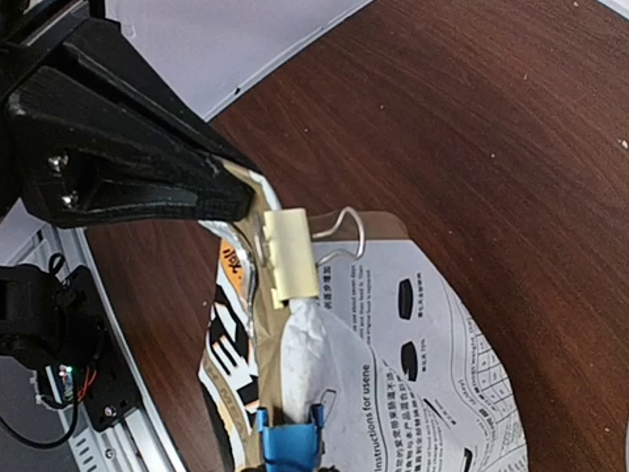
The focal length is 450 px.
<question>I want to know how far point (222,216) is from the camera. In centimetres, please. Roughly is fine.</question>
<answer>About 14 cm</answer>
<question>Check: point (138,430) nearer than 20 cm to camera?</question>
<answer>No</answer>
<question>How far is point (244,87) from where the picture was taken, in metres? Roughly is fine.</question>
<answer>About 0.56 m</answer>
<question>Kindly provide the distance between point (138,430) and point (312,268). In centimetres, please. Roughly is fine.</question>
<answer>About 38 cm</answer>
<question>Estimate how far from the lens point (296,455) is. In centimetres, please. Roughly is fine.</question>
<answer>About 9 cm</answer>
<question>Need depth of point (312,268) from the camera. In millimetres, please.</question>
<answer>About 119 mm</answer>
